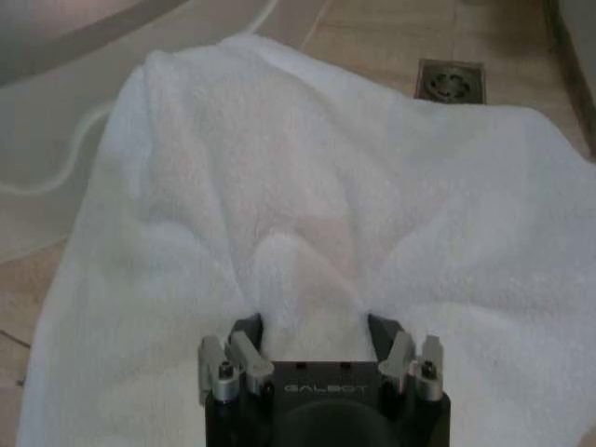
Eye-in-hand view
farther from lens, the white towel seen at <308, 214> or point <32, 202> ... Point <32, 202>
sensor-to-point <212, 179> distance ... 24.3 cm
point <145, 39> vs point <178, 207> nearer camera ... Point <178, 207>
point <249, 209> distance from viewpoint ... 23.2 cm
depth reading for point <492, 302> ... 20.6 cm
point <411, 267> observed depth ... 22.1 cm
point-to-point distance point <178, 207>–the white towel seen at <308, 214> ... 10.4 cm
